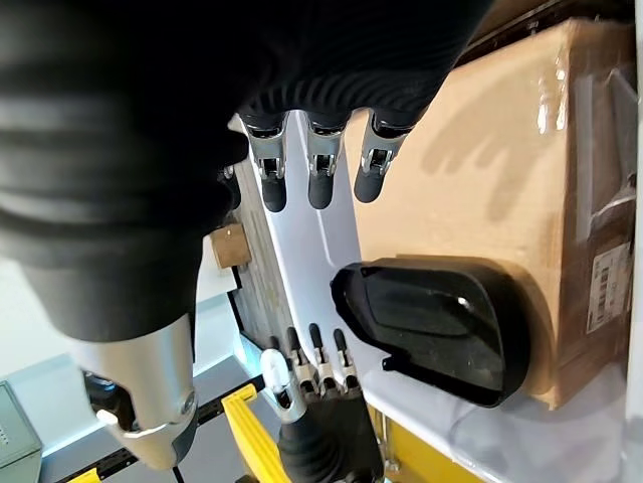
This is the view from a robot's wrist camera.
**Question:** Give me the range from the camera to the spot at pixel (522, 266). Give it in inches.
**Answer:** 11.5 inches or so.

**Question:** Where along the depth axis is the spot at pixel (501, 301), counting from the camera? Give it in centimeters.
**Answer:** Approximately 28.8 centimeters.

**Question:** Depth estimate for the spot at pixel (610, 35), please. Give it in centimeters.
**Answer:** I'd estimate 22.9 centimeters.

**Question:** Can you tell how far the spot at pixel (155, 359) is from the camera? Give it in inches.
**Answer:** I'd estimate 2.7 inches.

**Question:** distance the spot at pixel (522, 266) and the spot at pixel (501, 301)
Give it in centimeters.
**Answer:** My estimate is 3.9 centimeters.

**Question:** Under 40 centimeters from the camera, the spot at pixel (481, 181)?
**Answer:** Yep

